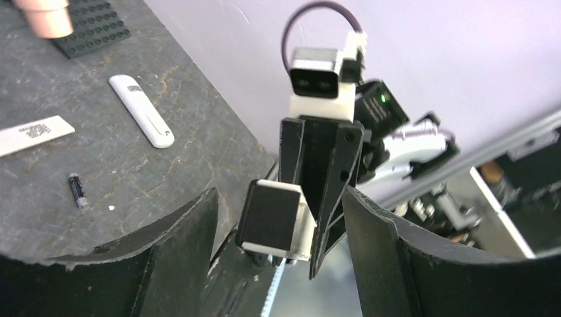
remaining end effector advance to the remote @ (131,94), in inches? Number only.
11.9

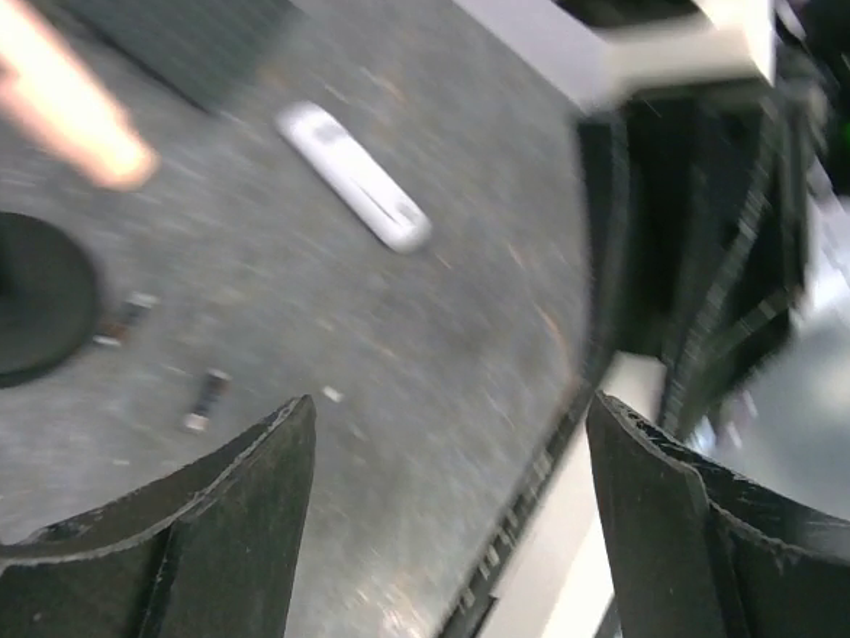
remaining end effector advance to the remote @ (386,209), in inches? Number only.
12.6

